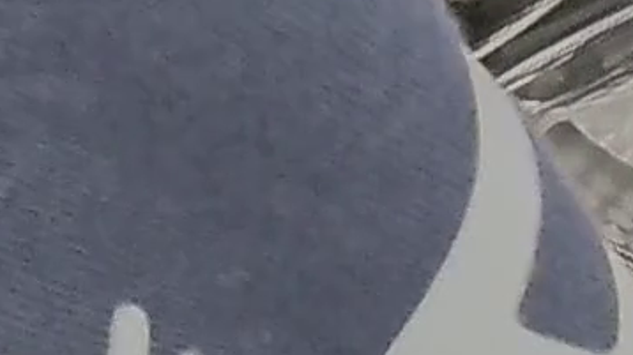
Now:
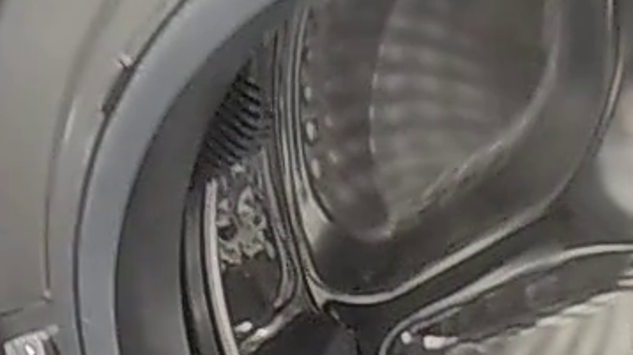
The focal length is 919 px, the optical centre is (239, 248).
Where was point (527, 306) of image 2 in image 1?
out of view
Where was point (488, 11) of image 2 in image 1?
out of view
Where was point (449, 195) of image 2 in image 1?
out of view
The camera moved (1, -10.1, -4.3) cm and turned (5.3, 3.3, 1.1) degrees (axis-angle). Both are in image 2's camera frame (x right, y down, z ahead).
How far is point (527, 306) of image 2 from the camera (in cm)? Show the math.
Match in image 1: out of view, so can't triangulate
Estimated depth ≈ 55.9 cm
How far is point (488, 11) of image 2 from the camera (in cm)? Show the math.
Match in image 1: out of view, so can't triangulate
Estimated depth ≈ 49.8 cm
